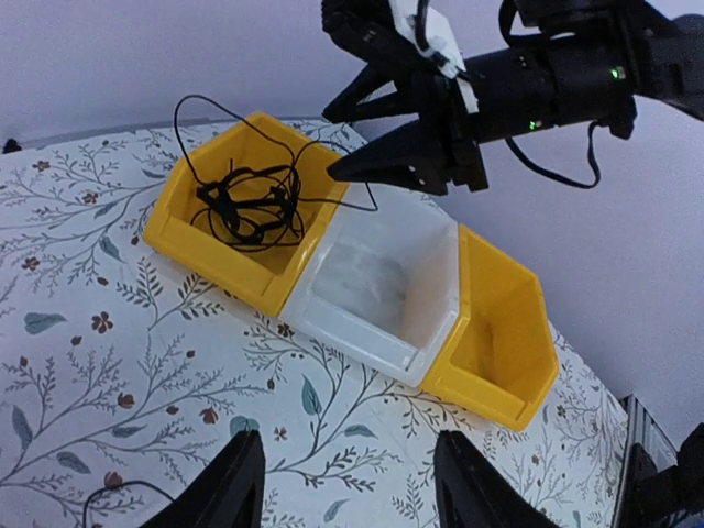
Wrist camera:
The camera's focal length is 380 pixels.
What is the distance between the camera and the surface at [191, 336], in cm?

25.2 centimetres

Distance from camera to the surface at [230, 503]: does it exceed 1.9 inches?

yes

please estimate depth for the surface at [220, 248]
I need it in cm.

26.0 centimetres

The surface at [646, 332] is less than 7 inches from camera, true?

no

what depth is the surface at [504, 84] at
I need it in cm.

18.6 centimetres

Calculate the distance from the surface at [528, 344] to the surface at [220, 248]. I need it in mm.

300 millimetres

